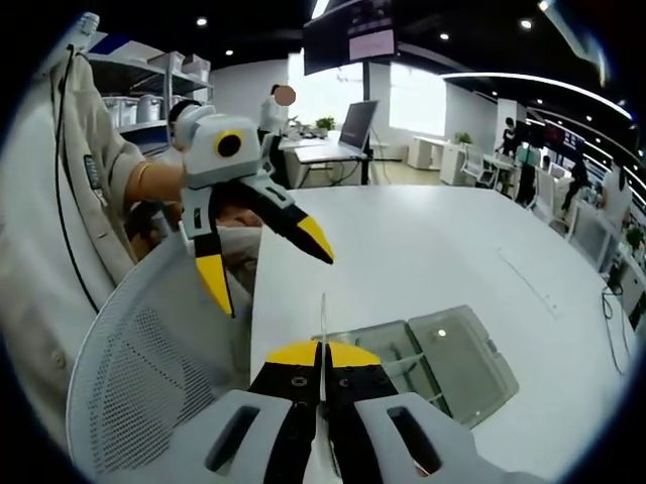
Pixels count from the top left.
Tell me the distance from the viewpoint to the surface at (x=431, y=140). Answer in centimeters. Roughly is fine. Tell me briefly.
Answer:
It's about 371 cm away.
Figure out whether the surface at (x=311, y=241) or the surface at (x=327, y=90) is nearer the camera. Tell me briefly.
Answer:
The nearer one is the surface at (x=311, y=241).
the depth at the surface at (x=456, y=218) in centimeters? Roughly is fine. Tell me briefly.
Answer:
Depth: 57 cm.
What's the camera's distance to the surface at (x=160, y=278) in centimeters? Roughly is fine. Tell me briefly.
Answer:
Estimated at 19 cm.
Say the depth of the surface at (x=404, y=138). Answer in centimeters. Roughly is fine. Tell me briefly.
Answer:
427 cm from the camera.
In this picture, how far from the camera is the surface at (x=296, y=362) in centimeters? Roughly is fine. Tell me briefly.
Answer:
The depth is 8 cm.
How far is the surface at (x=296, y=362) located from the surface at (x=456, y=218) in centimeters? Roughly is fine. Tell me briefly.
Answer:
Estimated: 66 cm.
